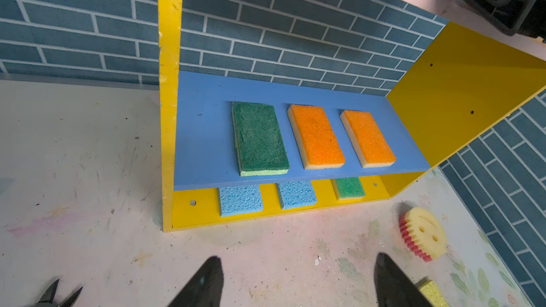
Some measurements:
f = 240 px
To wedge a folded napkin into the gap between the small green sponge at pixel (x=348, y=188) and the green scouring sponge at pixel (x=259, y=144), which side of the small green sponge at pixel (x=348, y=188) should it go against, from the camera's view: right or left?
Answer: Left
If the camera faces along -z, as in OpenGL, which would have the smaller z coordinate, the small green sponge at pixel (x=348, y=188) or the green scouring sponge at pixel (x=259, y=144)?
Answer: The small green sponge
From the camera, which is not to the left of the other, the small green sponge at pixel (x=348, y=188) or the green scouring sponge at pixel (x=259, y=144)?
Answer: The small green sponge
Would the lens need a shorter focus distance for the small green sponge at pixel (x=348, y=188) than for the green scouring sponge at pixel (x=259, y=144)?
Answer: No
